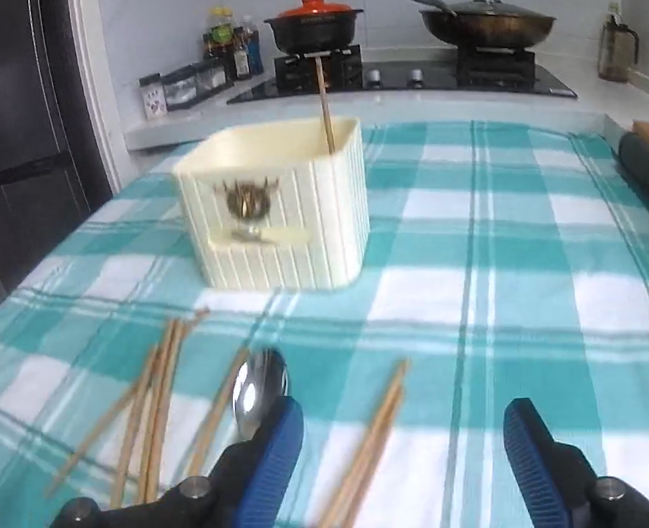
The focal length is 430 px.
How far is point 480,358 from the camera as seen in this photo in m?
0.29

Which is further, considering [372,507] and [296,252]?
[296,252]

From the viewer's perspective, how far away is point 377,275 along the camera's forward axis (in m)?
0.40

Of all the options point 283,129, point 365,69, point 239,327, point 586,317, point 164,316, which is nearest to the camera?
point 586,317

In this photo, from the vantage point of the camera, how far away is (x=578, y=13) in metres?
0.94

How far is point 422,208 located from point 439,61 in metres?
0.80

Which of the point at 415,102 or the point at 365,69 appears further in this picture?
the point at 365,69

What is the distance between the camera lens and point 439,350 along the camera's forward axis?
30.9 centimetres

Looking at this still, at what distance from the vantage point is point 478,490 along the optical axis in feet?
0.69

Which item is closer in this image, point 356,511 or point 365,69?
point 356,511

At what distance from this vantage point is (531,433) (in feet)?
0.28

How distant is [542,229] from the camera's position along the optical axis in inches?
16.61

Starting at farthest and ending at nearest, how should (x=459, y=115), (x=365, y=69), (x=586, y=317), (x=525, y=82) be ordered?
(x=365, y=69) → (x=525, y=82) → (x=459, y=115) → (x=586, y=317)

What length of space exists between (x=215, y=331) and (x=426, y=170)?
0.38 m

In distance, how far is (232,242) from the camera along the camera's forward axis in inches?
14.99

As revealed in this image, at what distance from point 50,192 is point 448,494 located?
123.4 cm

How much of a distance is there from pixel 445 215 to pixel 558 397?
10.61 inches

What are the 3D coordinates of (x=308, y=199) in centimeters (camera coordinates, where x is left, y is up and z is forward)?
(1.3, 5.1, 34.0)

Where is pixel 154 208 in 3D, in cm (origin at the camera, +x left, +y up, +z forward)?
(27.2, 8.8, 63.3)

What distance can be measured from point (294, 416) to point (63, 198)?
46.77 inches

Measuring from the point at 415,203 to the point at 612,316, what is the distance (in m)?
0.27

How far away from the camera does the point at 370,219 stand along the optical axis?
49.0cm

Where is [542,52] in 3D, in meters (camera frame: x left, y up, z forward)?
(-0.632, 0.663, 1.058)
